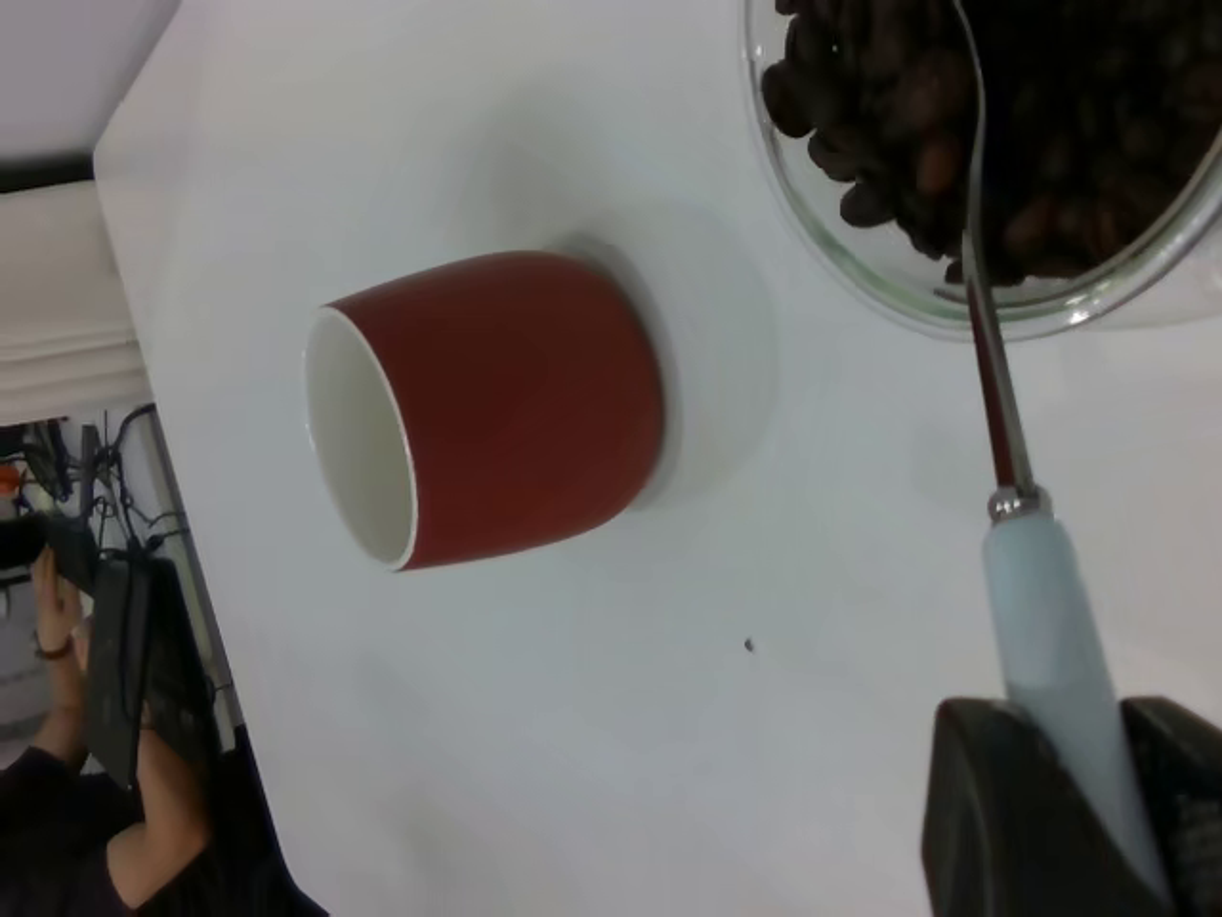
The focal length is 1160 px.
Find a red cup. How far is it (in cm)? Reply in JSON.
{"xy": [485, 390], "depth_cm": 31.5}
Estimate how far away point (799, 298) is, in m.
0.298
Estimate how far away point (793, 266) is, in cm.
29.7
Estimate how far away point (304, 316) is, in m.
0.588
